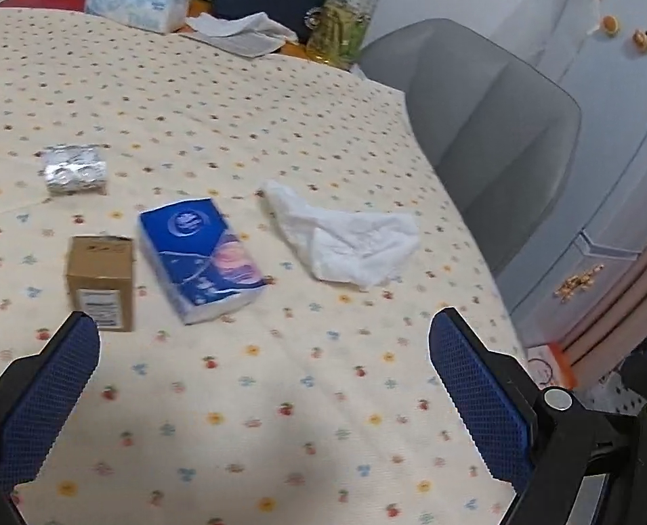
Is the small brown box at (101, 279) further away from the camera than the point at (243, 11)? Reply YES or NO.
NO
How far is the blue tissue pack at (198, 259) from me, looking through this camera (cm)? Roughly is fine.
I'd say 23 centimetres.
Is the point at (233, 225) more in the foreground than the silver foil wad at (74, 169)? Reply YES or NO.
NO
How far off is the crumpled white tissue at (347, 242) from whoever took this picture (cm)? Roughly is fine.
Its depth is about 27 centimetres.
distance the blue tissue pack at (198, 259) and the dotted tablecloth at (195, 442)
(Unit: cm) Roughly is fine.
It's about 10 centimetres.
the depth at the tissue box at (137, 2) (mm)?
It's roughly 438 millimetres from the lens.
